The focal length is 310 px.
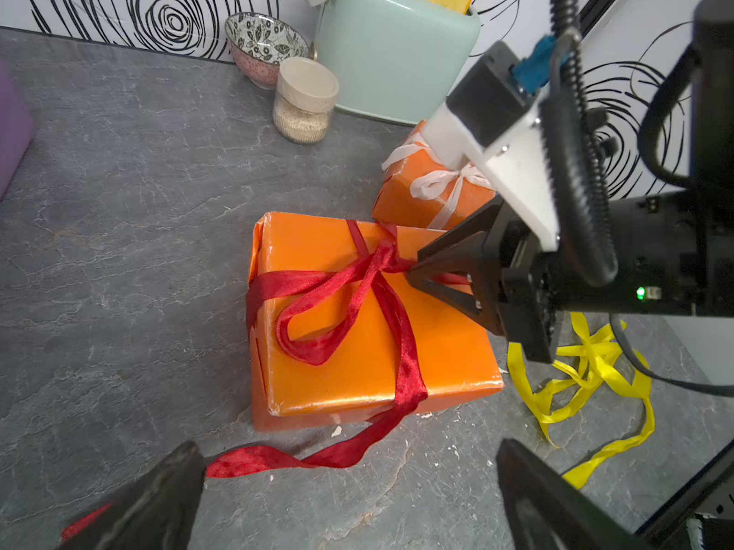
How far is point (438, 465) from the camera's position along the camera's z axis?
0.30m

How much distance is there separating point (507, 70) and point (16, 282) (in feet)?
1.24

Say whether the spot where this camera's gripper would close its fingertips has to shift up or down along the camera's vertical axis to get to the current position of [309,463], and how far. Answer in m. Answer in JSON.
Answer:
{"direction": "down", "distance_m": 0.091}

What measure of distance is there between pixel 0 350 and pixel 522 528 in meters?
0.35

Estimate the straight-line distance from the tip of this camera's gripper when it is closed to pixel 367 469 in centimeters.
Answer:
21.4

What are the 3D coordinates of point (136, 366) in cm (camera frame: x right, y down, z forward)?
(-19.3, 7.2, 24.4)

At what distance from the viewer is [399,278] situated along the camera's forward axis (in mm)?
249

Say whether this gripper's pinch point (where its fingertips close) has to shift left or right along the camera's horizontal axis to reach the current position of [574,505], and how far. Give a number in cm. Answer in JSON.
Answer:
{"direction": "right", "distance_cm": 5.0}

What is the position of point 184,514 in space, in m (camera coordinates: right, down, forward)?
(-0.050, 0.061, 0.080)

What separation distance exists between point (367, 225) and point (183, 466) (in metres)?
0.21

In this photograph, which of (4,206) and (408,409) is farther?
(4,206)

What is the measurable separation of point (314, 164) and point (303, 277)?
269 millimetres

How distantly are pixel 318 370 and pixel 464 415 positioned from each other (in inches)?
8.59

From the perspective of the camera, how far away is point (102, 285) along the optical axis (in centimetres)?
26.1

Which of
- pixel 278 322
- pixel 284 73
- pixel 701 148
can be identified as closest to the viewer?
pixel 701 148

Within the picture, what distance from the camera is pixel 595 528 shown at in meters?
0.06

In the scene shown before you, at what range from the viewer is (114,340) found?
24.7cm

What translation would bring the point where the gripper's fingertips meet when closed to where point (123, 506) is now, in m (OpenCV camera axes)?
(-0.048, -0.004, -0.031)

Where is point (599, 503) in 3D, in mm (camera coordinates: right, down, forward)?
(253, 234, 351)

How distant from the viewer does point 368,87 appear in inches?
18.45

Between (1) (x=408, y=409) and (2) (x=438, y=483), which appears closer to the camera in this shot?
(1) (x=408, y=409)

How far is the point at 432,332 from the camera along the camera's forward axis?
237 millimetres

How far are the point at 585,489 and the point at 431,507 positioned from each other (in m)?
0.20

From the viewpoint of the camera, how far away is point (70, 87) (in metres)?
0.34

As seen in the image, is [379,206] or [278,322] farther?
[379,206]

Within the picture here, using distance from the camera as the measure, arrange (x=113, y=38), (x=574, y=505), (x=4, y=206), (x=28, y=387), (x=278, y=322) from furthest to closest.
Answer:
(x=113, y=38) → (x=4, y=206) → (x=28, y=387) → (x=278, y=322) → (x=574, y=505)

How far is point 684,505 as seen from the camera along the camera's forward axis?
1.280 ft
